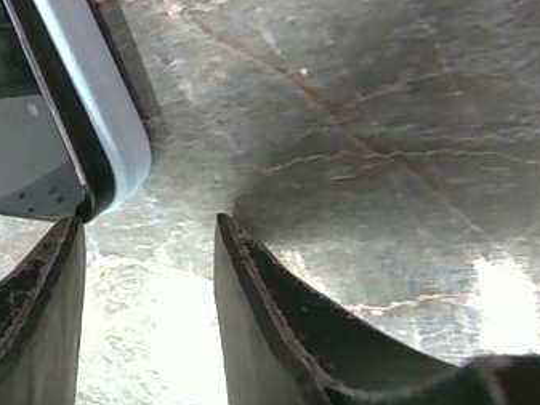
**Between the spot at x=228, y=180 and the spot at x=470, y=240, how far is it, in cm?**
Around 4.8 cm.

**The spot at x=112, y=167 and the spot at x=524, y=111: which one is nearer to the camera?**
The spot at x=524, y=111 is the nearer one.

**Compute the depth of the spot at x=228, y=180 in camera coordinates. I need it in cm.**
I'd say 14.5 cm.

